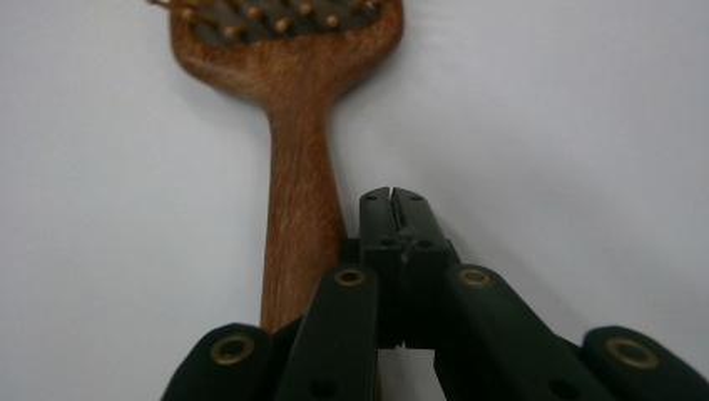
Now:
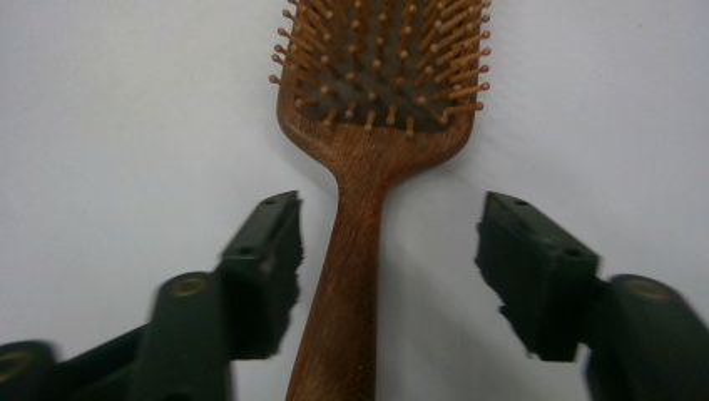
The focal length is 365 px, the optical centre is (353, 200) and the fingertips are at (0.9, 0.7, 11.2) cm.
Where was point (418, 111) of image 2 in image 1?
[338, 5]
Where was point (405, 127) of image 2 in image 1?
[327, 30]
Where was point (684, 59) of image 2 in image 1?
out of view
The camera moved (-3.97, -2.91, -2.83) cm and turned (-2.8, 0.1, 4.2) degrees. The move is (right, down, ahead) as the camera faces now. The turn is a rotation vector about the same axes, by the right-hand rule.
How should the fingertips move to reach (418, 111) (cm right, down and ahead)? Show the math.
Same point in image 1: (338, 5)
Lens distortion: small
Without the rotation = (338, 5) rotated by (2.8, -0.1, -4.2) degrees = (322, -17)
Disparity in y = -17 - 111 = -128 px
Pixels from centre = -17 - 200 = -217 px
Depth = (focal length × move down - pixels from centre × move ahead) / disparity = (365 × (-2.91) - (-217) × (-2.83)) / (-128) = (-1062.15 - 614.11) / (-128) = -1676.26 / (-128) = 13.1 cm
Right of the camera = (x - centre x) × depth / focal length = (418 - 353) × 13.1 / 365 = 2.3 cm
Down from the camera = (y - centre y) × depth / focal length = (111 - 200) × 13.1 / 365 = -3.2 cm
Offset = (right, down, depth) - fingertips = (2.3, -3.2, 13.1) - (0.9, 0.7, 11.2) = (1.4, -3.9, 1.9) cm
Between the fingers? no
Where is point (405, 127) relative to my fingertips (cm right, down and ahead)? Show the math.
Same point in image 1: (327, 30)
Lens distortion: small
Without the rotation = (327, 30) rotated by (2.8, -0.1, -4.2) degrees = (312, 10)
Disparity in y = 10 - 127 = -117 px
Pixels from centre = 10 - 200 = -190 px
Depth = (focal length × move down - pixels from centre × move ahead) / disparity = (365 × (-2.91) - (-190) × (-2.83)) / (-117) = (-1062.15 - 537.7) / (-117) = -1599.85 / (-117) = 13.7 cm
Right of the camera = (x - centre x) × depth / focal length = (405 - 353) × 13.7 / 365 = 2.0 cm
Down from the camera = (y - centre y) × depth / focal length = (127 - 200) × 13.7 / 365 = -2.7 cm
Offset = (right, down, depth) - fingertips = (2.0, -2.7, 13.7) - (0.9, 0.7, 11.2) = (1.1, -3.4, 2.5) cm
Between the fingers? no
